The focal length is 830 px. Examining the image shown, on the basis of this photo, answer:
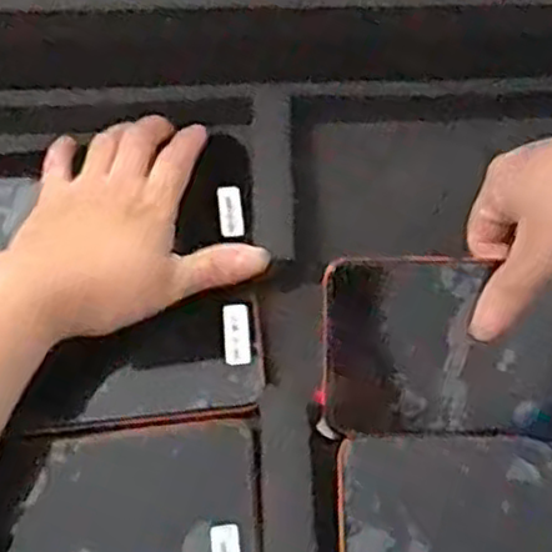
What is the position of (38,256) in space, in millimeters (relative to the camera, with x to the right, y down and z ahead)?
(-101, -9, 363)

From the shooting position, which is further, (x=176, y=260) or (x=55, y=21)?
(x=55, y=21)

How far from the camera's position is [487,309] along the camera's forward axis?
359mm

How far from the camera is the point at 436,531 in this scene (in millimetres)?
346

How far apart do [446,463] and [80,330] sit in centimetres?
16.6

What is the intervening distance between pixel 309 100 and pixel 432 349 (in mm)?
160

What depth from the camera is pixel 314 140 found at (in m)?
0.45

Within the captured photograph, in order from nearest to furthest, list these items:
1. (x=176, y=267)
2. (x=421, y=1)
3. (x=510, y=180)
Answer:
(x=510, y=180) → (x=176, y=267) → (x=421, y=1)

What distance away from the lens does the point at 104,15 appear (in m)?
0.43

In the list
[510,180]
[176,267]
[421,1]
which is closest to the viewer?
[510,180]

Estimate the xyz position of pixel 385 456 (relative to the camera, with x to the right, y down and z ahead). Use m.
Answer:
(0.047, 0.076, 0.365)

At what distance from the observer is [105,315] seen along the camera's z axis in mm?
373

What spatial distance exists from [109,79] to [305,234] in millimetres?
138

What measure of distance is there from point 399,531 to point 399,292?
9.9 cm

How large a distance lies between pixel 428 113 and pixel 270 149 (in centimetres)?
9.4

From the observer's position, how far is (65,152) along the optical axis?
432 millimetres

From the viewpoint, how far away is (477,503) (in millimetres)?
351

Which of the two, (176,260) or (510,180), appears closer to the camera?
(510,180)

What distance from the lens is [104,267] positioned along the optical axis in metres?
0.37

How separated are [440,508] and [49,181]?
0.794 feet

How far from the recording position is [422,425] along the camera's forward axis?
1.214 ft

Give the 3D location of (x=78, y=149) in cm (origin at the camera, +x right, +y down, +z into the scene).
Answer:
(-10.2, -6.6, 43.3)

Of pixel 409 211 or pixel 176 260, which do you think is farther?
pixel 409 211
